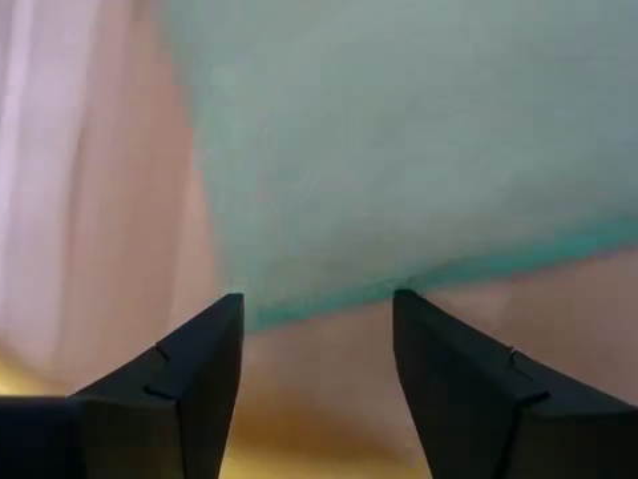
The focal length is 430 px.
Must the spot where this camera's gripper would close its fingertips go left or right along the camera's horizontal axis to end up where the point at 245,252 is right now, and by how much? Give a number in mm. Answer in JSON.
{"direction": "left", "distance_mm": 20}

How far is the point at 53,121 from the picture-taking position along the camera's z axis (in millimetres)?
133

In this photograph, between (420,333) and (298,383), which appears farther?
(298,383)

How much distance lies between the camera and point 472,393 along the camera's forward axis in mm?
71

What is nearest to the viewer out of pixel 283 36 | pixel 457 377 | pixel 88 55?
pixel 457 377

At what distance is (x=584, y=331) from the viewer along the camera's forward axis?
90 millimetres

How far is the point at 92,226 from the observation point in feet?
0.426

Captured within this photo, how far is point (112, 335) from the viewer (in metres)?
0.129

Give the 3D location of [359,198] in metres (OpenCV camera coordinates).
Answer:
(0.009, -0.010, 0.103)

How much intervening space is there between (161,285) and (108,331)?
0.027 metres

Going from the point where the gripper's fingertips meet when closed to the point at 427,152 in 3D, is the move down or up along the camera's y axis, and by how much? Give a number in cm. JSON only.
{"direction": "up", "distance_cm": 4.0}

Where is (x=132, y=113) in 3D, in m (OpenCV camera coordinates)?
(-0.056, -0.037, 0.123)

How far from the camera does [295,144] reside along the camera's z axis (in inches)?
4.23

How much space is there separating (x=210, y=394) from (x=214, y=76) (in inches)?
3.23

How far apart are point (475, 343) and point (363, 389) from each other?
3.5 cm

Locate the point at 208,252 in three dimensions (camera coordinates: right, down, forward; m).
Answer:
(-0.031, 0.003, 0.117)

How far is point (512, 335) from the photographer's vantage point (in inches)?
3.72

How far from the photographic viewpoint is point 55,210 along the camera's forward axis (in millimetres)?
135

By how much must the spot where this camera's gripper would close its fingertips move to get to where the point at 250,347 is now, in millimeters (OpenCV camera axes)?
(-19, 9, 5)

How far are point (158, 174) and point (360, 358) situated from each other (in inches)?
2.97

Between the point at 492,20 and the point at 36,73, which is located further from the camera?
the point at 36,73

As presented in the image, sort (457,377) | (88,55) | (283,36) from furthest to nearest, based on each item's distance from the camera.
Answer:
(88,55) > (283,36) > (457,377)

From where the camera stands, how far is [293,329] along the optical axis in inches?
4.34

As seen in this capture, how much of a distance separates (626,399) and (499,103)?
0.064 metres

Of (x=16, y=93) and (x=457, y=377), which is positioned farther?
(x=16, y=93)

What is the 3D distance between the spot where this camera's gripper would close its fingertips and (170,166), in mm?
60

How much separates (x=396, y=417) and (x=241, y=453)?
3.9cm
